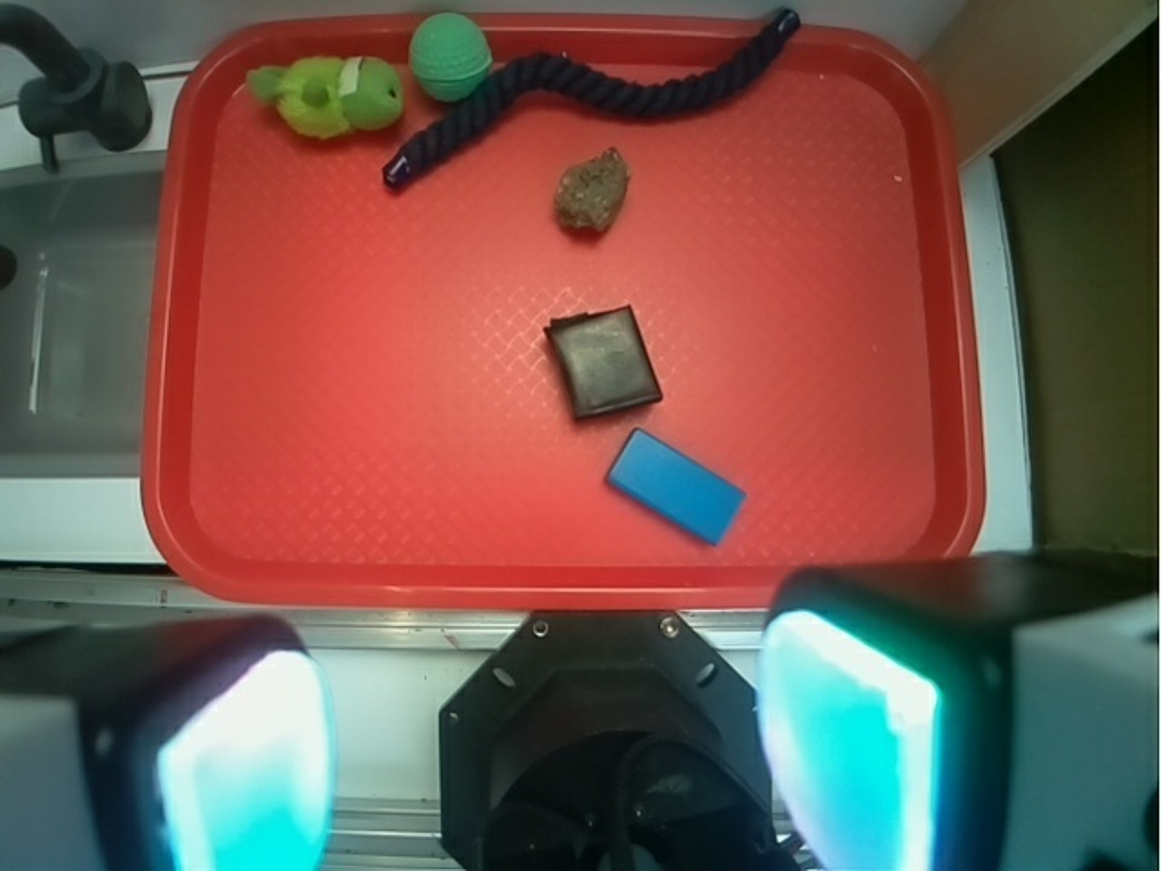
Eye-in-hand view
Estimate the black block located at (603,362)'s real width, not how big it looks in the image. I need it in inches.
Maybe 1.6 in.
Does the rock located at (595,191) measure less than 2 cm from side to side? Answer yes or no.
no
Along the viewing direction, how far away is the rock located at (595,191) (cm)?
About 28.4 cm from the camera.
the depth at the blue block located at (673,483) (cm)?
That's 28.2 cm.
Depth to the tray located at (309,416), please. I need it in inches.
The depth is 11.4 in.
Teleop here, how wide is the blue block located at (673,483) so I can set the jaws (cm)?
Probably around 3.0 cm.
